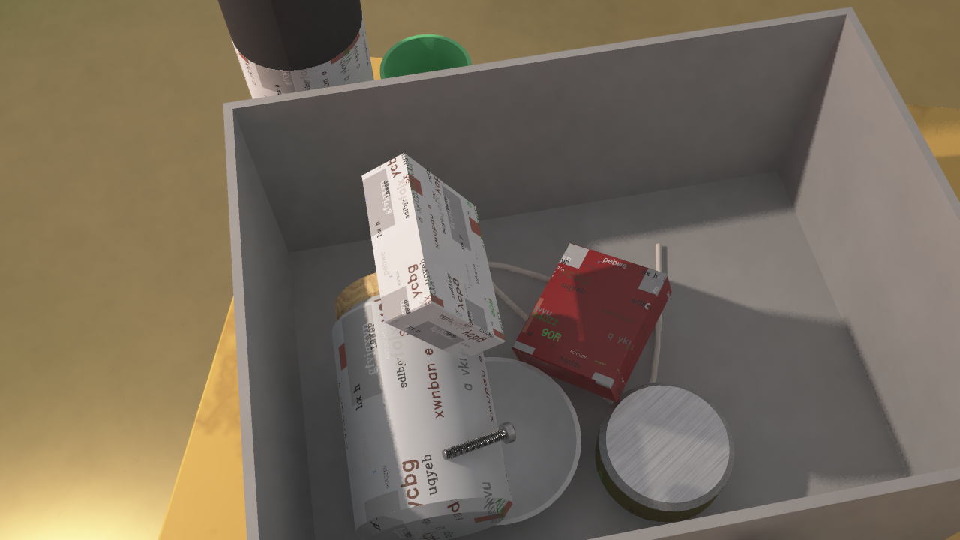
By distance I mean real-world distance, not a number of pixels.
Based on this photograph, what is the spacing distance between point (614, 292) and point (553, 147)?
0.116 m

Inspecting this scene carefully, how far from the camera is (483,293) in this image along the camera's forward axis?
50.6 cm

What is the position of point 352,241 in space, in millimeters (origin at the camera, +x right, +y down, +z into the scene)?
(-98, -22, 691)

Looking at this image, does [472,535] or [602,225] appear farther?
[602,225]

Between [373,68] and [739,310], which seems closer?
[739,310]

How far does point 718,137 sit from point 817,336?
0.160m

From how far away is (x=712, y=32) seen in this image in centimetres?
56.8

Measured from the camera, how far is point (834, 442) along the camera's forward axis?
60.5 centimetres

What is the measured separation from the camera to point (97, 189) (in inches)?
59.23

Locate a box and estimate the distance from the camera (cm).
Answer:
(593, 320), 58.8 cm

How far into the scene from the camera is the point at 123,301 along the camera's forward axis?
1396mm

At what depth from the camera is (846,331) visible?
646 mm

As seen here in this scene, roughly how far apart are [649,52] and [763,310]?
0.212 meters

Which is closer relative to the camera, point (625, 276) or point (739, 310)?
point (625, 276)

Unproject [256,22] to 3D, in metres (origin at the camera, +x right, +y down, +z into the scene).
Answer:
(-0.135, -0.149, 0.546)

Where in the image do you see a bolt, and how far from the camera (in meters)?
(482, 441), 0.486 meters

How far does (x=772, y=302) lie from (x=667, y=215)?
0.103 meters

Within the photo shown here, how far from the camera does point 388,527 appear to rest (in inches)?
18.85

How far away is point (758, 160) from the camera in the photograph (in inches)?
27.53
